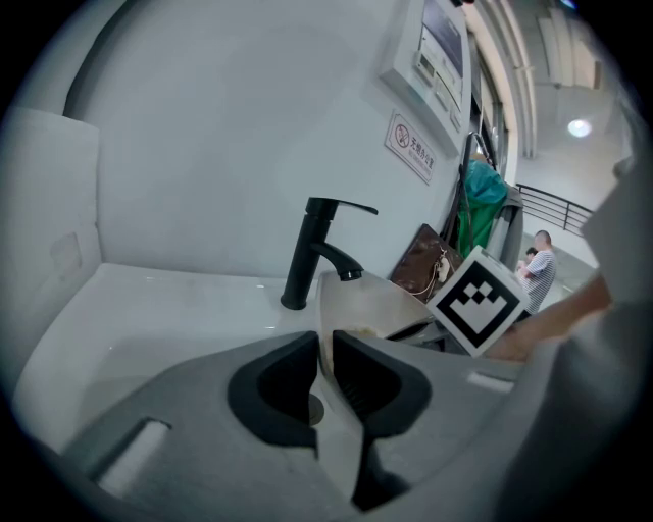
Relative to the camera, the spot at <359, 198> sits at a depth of 34.5 cm.
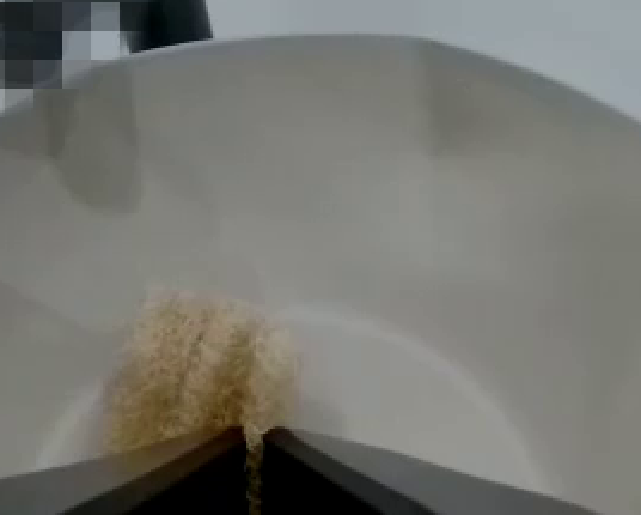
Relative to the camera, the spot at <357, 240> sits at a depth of 13.9 cm.
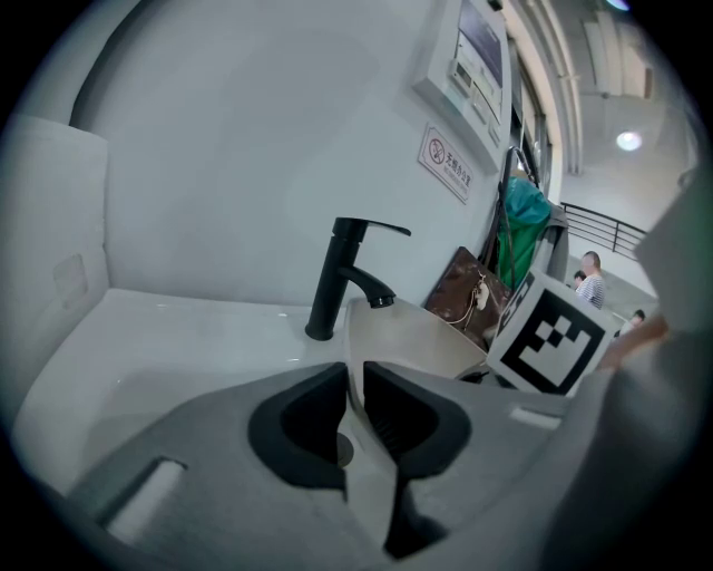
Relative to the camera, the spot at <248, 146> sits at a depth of 18.1 cm.
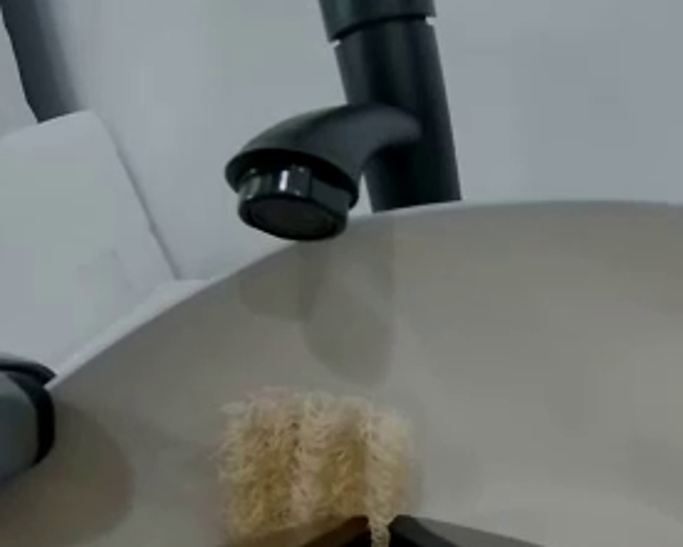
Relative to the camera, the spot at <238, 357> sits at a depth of 10.8 cm.
